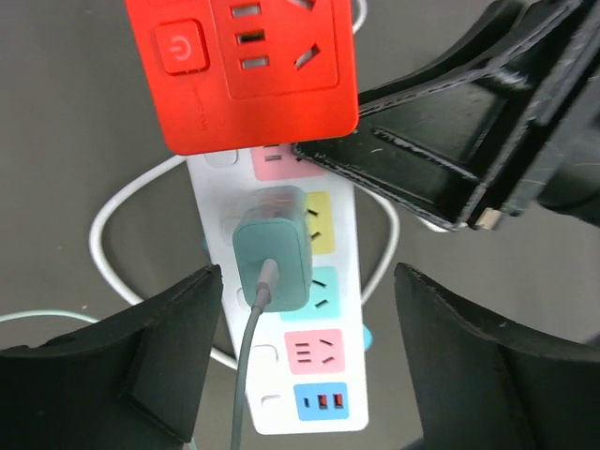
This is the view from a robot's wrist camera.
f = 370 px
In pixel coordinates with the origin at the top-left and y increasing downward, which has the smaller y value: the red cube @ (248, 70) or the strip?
the red cube

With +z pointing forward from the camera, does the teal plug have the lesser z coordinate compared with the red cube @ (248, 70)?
no

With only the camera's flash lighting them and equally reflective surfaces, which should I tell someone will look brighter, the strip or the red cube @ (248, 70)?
the red cube

